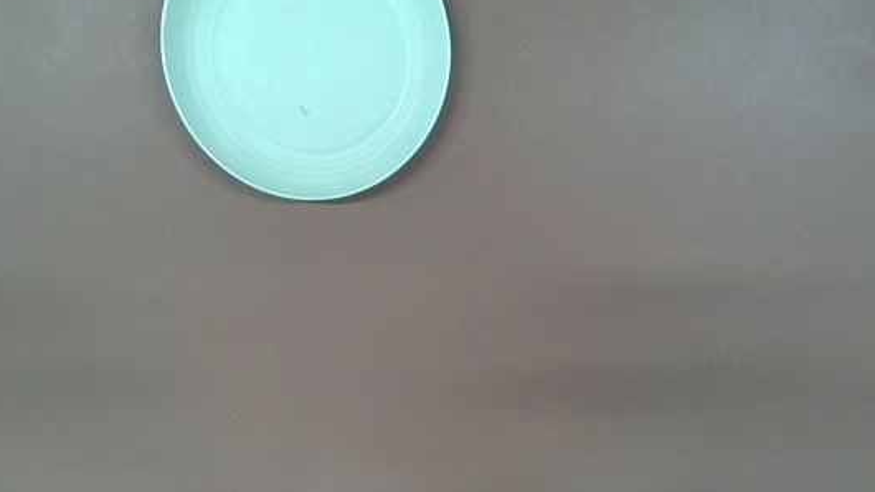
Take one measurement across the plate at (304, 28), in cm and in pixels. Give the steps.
Real span: about 22.6 cm
Edges: (162, 60), (449, 60)
Span in pixels = 449 - 162 = 287 px
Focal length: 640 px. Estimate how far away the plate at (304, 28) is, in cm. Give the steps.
Distance = focal length * real span / span in pixels = 640 * 22.6 / 287 = 50.4 cm
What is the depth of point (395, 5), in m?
0.509
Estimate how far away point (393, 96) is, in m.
0.529
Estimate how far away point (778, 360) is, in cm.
61.5
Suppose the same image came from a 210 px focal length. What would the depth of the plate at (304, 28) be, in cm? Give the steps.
Distance = focal length * real span / span in pixels = 210 * 22.6 / 287 = 16.5 cm
